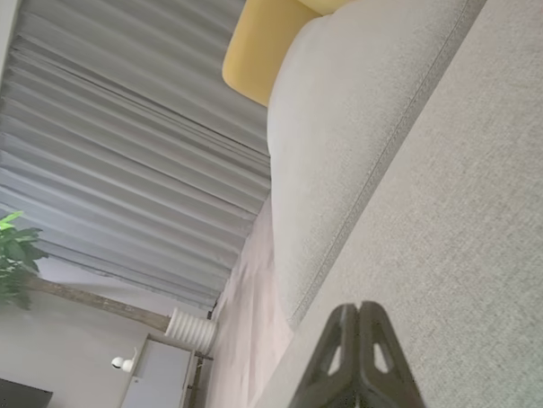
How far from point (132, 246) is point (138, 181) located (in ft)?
1.904

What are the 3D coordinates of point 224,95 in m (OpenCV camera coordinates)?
(-0.334, -0.809, 3.696)

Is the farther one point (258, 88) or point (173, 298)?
point (173, 298)

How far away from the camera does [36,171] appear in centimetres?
392.7

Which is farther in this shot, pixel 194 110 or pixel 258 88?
pixel 194 110

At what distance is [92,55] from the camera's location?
11.988ft

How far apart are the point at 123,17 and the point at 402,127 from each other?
3461mm

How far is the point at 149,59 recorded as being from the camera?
364.3 centimetres

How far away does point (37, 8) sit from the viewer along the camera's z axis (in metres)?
3.579

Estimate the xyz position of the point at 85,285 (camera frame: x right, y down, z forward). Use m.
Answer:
(-1.464, 0.662, 3.774)

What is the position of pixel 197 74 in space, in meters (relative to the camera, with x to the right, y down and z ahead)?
(-0.522, -0.945, 3.656)

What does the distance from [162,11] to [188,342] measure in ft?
7.740

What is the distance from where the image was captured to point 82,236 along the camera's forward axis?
13.327 ft

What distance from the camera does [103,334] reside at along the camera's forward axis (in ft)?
10.934

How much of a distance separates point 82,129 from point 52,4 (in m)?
0.844

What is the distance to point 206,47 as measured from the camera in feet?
11.812

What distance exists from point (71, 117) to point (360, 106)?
3.600 m

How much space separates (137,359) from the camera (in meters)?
2.891

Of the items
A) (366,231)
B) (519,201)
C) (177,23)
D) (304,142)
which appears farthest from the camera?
(177,23)

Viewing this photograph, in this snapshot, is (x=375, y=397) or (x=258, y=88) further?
(x=258, y=88)

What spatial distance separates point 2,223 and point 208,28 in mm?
1966

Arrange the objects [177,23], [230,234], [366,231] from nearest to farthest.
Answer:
[366,231] < [177,23] < [230,234]

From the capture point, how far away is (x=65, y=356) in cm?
305.1
